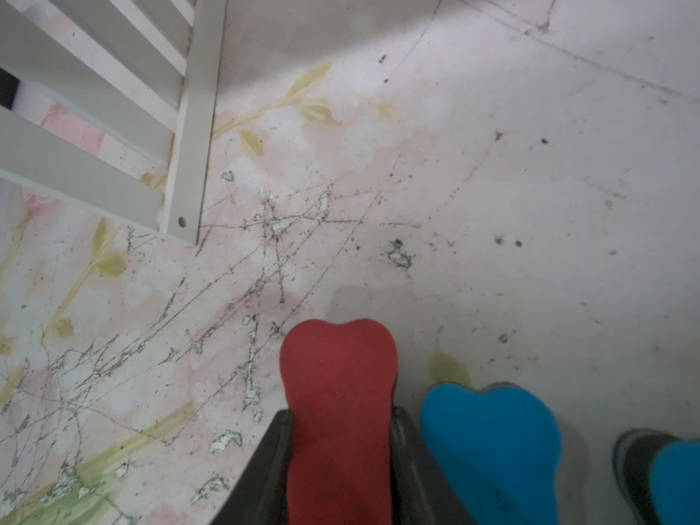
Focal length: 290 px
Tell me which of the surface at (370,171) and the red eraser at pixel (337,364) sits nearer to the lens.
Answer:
red eraser at pixel (337,364)
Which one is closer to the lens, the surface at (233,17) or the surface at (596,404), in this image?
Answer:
surface at (596,404)
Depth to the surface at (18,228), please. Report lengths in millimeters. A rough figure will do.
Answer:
229
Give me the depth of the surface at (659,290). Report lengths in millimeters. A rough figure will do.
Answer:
99
